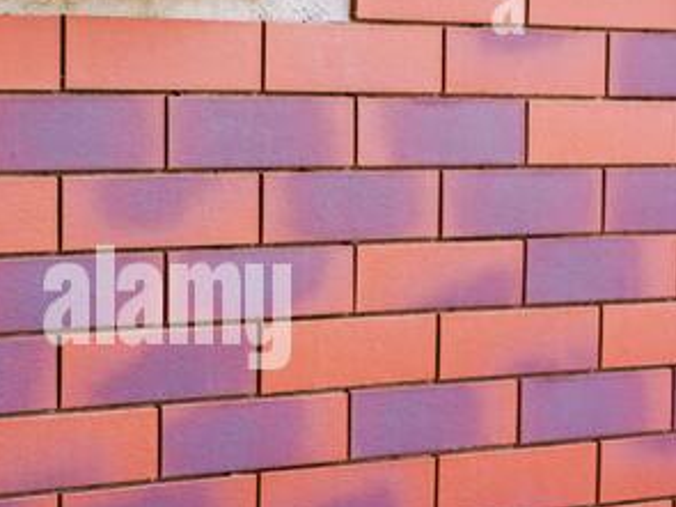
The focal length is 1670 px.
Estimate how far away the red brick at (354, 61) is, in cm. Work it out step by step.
Edges: (264, 57), (442, 57)
Physical size ≈ 24.2 cm
Size in pixels = 442 − 264 = 178 px
Depth = focal length × physical size / size in pixels = 1670 × 24.2 / 178 = 227.0 cm
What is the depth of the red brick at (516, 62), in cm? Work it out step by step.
Edges: (445, 60), (605, 64)
Physical size ≈ 22.9 cm
Size in pixels = √((605 − 445)² + (64 − 60)²) = 160 px
Depth = focal length × physical size / size in pixels = 1670 × 22.9 / 160 = 239.0 cm
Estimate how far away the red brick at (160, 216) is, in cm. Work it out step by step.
Edges: (62, 213), (258, 208)
Physical size ≈ 25.5 cm
Size in pixels = √((258 − 62)² + (213 − 208)²) = 196 px
Depth = focal length × physical size / size in pixels = 1670 × 25.5 / 196 = 217.3 cm
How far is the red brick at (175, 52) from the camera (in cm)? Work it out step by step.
Edges: (65, 52), (261, 56)
Physical size ≈ 25.3 cm
Size in pixels = √((261 − 65)² + (56 − 52)²) = 196 px
Depth = focal length × physical size / size in pixels = 1670 × 25.3 / 196 = 215.6 cm
